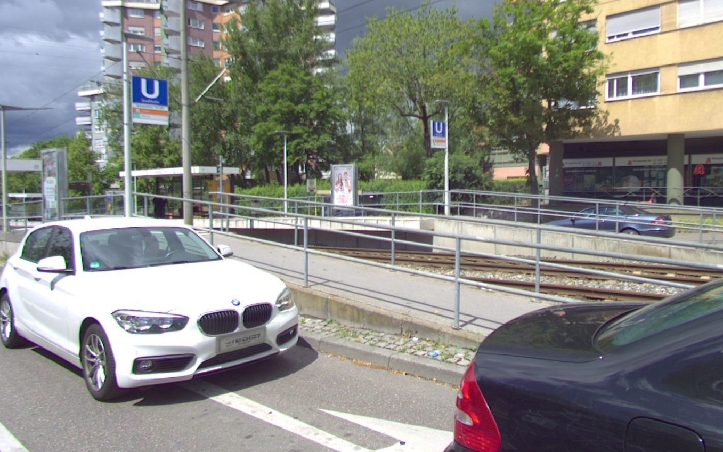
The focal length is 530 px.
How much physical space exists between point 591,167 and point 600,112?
4716 mm

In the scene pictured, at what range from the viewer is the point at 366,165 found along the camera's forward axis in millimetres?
52178

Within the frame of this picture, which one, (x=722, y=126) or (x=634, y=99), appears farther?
(x=634, y=99)

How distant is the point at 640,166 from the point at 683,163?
12.0 feet

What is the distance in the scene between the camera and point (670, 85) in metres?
23.0

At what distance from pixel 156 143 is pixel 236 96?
1095 cm

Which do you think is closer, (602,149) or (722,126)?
(722,126)

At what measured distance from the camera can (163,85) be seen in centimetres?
1112

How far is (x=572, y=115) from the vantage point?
23835 mm

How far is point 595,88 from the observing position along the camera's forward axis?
80.7ft

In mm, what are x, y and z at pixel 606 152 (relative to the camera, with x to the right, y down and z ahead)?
(13623, -3962, 28685)

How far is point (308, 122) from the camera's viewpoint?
186 ft

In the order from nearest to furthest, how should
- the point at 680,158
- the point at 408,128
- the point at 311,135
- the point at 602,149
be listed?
the point at 680,158 → the point at 602,149 → the point at 408,128 → the point at 311,135

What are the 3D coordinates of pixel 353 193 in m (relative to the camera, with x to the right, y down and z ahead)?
(-0.30, -1.32, 21.98)

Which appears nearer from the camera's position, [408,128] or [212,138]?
[408,128]

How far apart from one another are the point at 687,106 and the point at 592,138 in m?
4.46

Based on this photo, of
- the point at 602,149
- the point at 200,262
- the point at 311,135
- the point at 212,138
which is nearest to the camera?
the point at 200,262

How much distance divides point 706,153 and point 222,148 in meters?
42.0

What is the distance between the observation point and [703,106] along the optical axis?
22.0 metres

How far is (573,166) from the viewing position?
29904mm

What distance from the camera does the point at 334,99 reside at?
5306cm

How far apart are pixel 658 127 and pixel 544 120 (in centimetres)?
511

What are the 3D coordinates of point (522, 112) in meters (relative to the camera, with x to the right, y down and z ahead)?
(7.25, -4.94, 23.34)
